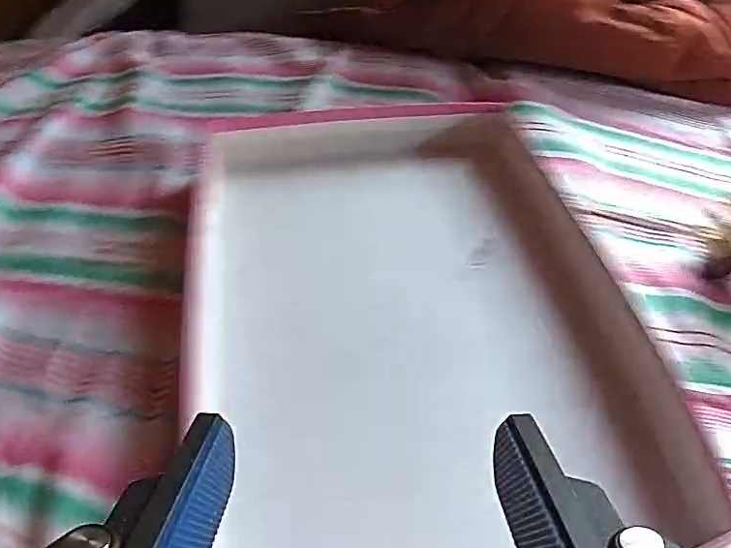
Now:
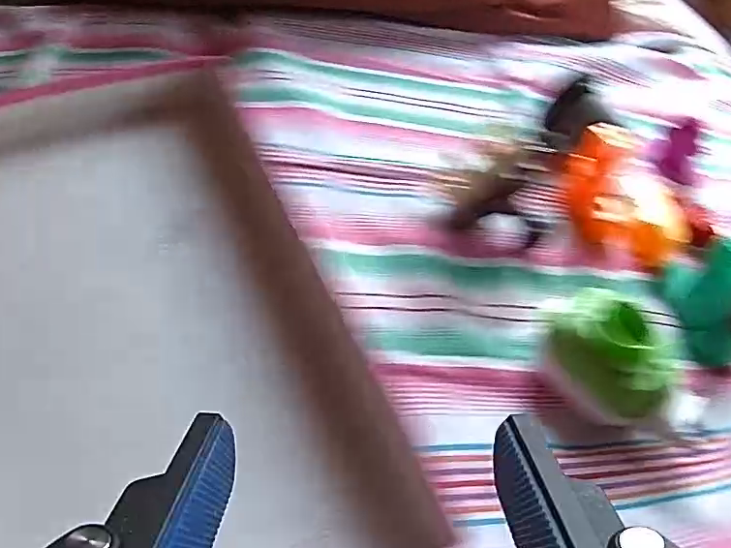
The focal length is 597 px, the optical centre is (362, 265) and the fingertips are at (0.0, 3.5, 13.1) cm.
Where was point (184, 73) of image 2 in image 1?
[473, 115]
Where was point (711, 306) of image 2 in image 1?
out of view
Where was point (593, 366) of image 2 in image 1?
out of view
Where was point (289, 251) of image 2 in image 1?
[595, 284]
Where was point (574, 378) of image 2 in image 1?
out of view
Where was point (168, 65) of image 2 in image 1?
[445, 107]
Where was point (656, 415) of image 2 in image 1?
out of view
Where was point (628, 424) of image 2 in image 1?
out of view
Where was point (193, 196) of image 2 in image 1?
[486, 225]
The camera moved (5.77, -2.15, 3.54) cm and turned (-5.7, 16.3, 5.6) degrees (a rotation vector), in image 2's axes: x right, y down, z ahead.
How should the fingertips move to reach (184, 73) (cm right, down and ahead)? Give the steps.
Same point in image 1: (473, 115)
Lens distortion: too large to triangulate
Depth ≈ 32.7 cm
Right of the camera ≈ -10.5 cm
Down from the camera ≈ -11.3 cm
From the fingertips = (right, down, depth) - fingertips = (-10.5, -11.3, 32.7) - (0.0, 3.5, 13.1) = (-10.5, -14.8, 19.6) cm
Between the fingers? no
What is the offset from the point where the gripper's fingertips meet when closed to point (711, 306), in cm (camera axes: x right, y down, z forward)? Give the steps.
Same point in image 1: out of view, so can't triangulate
Depth ≈ 28.4 cm
Right of the camera ≈ 18.9 cm
Down from the camera ≈ 2.2 cm
From the fingertips = (right, down, depth) - fingertips = (18.9, 2.2, 28.4) - (0.0, 3.5, 13.1) = (18.9, -1.3, 15.3) cm
Between the fingers? no
